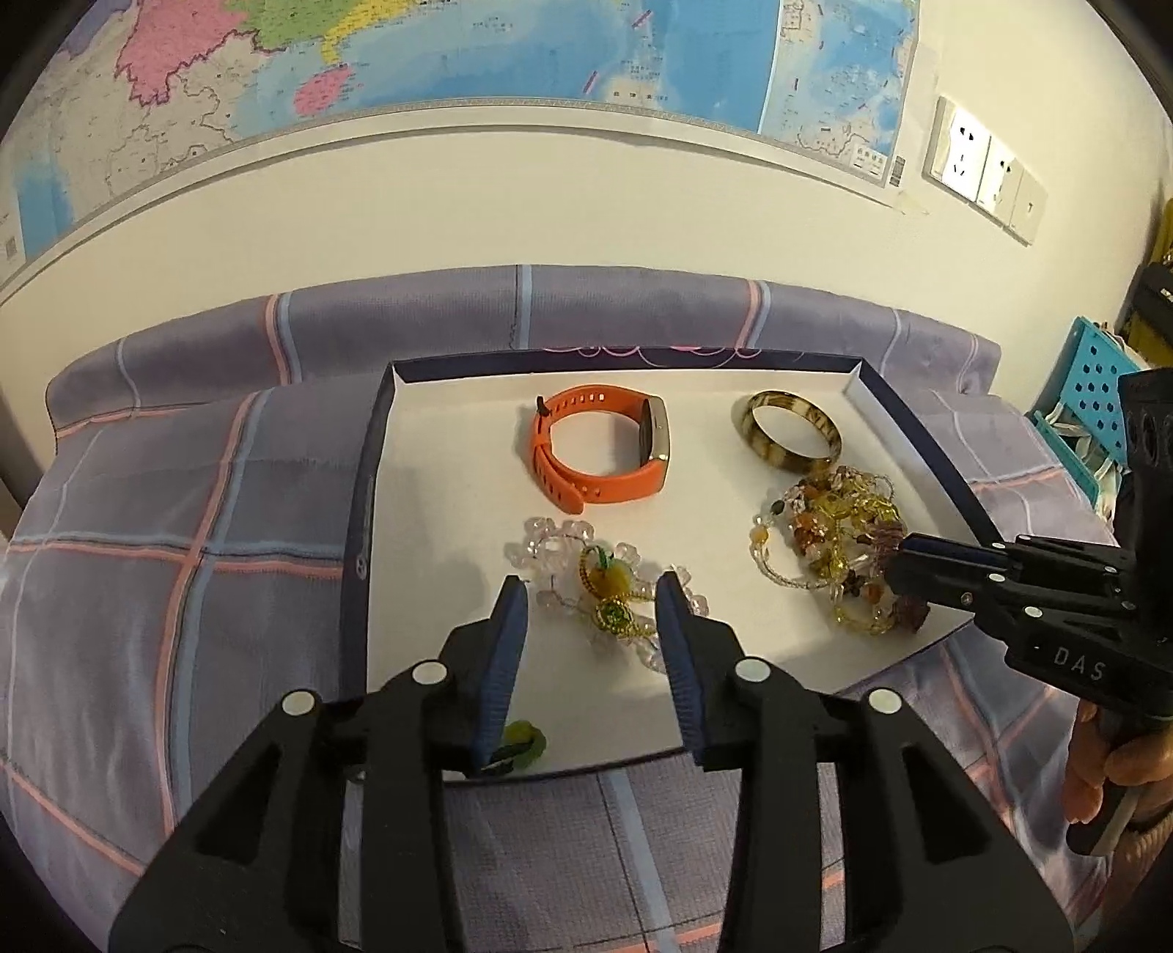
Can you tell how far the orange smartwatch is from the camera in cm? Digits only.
18.0
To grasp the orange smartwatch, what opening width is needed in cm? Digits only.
6.1
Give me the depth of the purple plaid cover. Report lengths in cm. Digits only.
19.9
